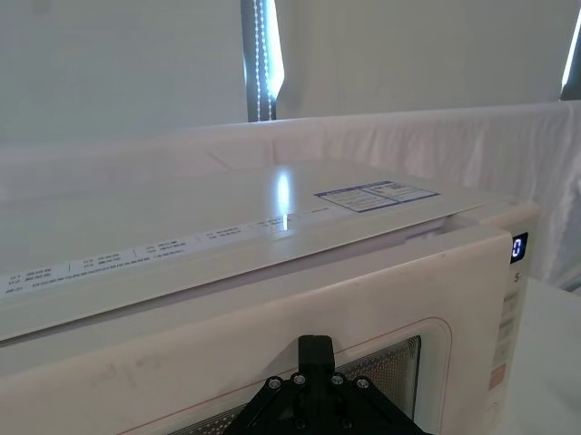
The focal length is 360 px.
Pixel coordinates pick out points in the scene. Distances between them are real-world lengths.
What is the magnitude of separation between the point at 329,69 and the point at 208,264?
2.426ft

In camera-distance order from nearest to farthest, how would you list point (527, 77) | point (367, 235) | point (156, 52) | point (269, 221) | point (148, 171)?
point (367, 235), point (269, 221), point (148, 171), point (156, 52), point (527, 77)

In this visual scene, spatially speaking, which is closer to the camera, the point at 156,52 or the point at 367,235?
the point at 367,235

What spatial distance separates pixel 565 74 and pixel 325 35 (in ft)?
3.416

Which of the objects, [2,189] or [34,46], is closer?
[2,189]

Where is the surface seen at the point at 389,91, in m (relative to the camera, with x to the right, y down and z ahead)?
(0.247, -0.325, 0.921)

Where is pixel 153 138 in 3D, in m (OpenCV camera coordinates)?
(-0.182, -0.103, 0.467)

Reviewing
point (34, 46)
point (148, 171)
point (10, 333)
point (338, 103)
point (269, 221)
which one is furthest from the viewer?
point (338, 103)

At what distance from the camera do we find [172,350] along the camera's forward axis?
155 mm

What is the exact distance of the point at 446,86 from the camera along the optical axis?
1009mm

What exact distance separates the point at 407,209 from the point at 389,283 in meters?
0.105

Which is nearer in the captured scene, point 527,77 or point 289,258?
point 289,258

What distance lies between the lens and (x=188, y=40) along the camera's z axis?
26.31 inches

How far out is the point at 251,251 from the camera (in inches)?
8.27

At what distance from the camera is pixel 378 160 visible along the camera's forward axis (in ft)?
2.164

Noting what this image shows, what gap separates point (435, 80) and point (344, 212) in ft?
2.862

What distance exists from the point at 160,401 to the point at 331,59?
81.1 cm

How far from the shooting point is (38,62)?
0.569 m

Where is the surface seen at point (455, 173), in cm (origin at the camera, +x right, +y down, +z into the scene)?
(35.0, -9.5, 77.6)

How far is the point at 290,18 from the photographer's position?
74.7 centimetres

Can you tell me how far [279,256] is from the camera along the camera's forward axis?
20.3 cm

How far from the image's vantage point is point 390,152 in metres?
0.671

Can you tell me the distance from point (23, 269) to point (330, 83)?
76.5cm
